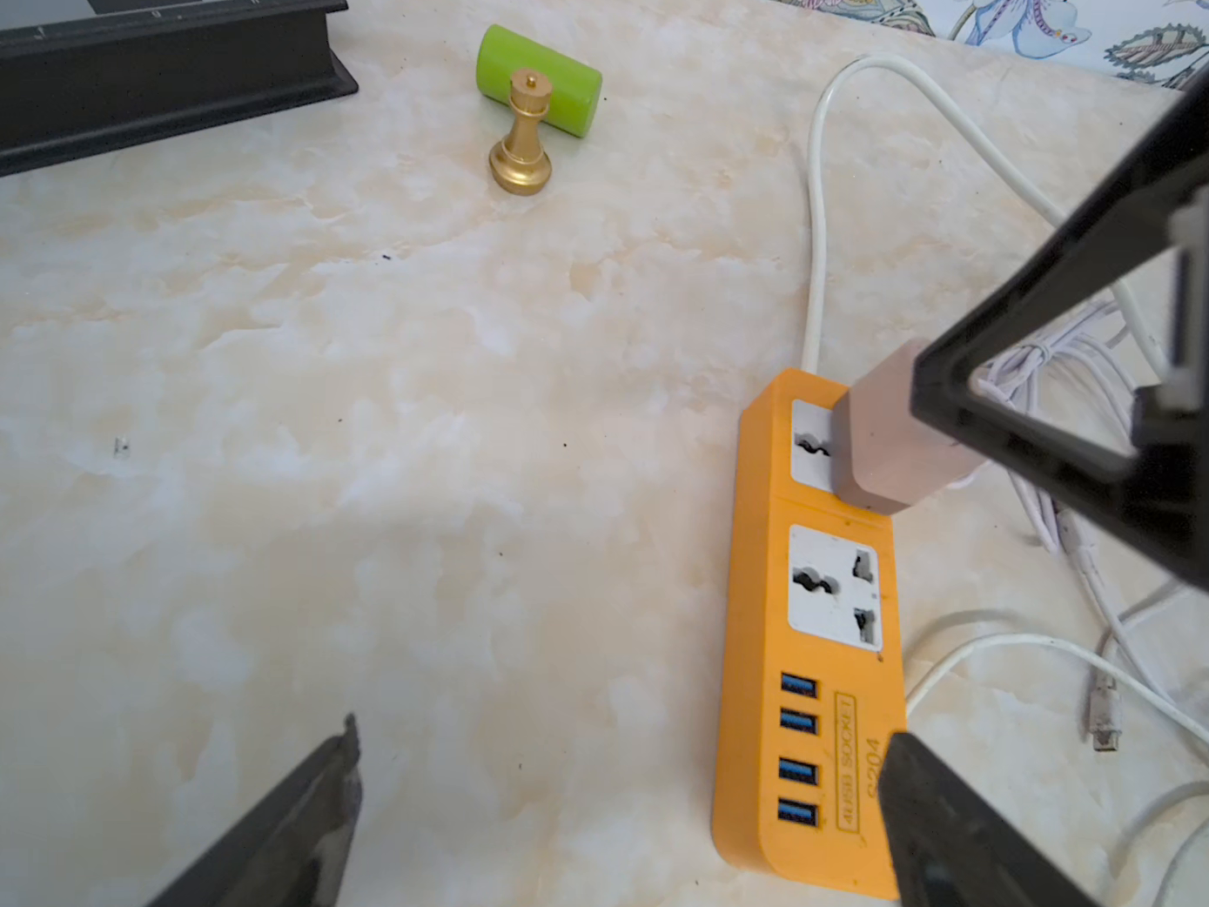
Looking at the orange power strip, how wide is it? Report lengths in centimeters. My estimate is 5.4 cm.
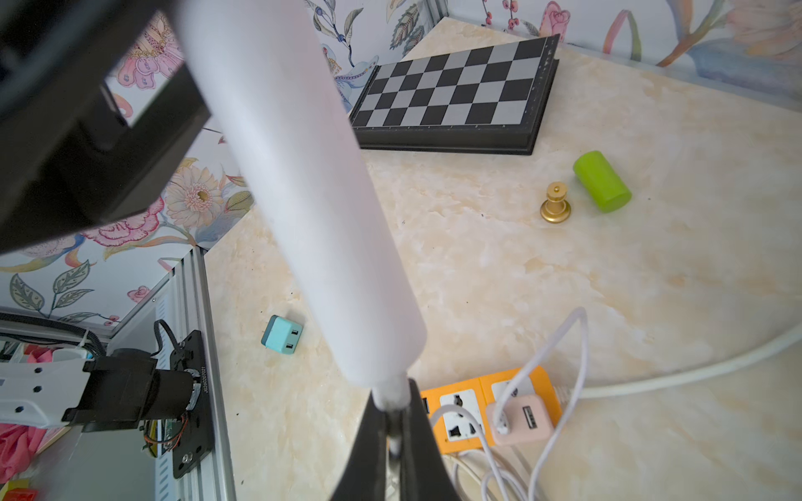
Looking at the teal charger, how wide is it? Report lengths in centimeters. My estimate is 5.0 cm.
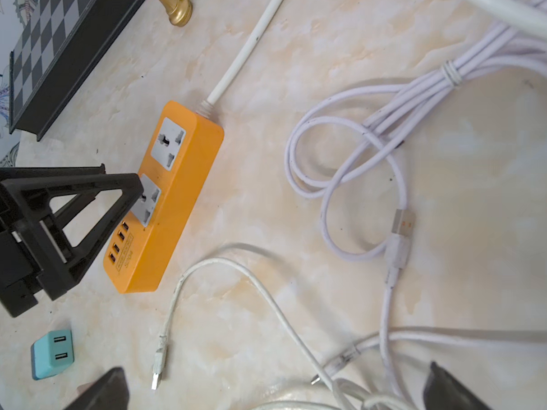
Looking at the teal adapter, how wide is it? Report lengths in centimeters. My estimate is 4.6 cm.
